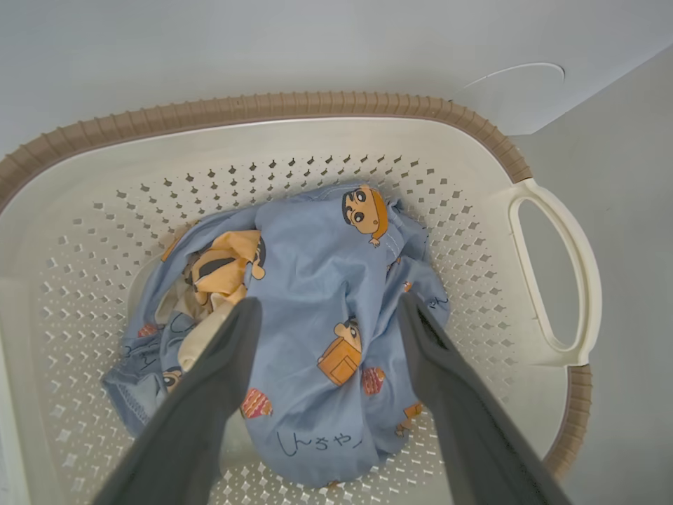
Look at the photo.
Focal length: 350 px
<question>How distant is the white handle at 559,274 from the clothes at 313,280? Answer in centimetres.</question>
<answer>Best guess: 31.2 cm.</answer>
<question>Does the white handle at 559,274 appear closer to the camera than the clothes at 313,280 in this picture?</question>
<answer>No.</answer>
<question>Tell me the distance from the viewpoint to the basket at 242,109. Answer in centimetres.</question>
<answer>Roughly 16.3 cm.</answer>
<question>Tell me how far into the scene the surface at 94,258 sits, measured from the camera. Answer in centimetres.</question>
<answer>19.3 cm or so.</answer>
<question>depth from camera for the surface at 361,322
Answer in centimetres.</question>
<answer>Around 21.5 cm.</answer>
<question>Estimate the extra distance from the camera to the surface at 26,128 compared with the surface at 46,428. Answer in centimetres.</question>
<answer>The surface at 26,128 is 2.4 cm farther back.</answer>
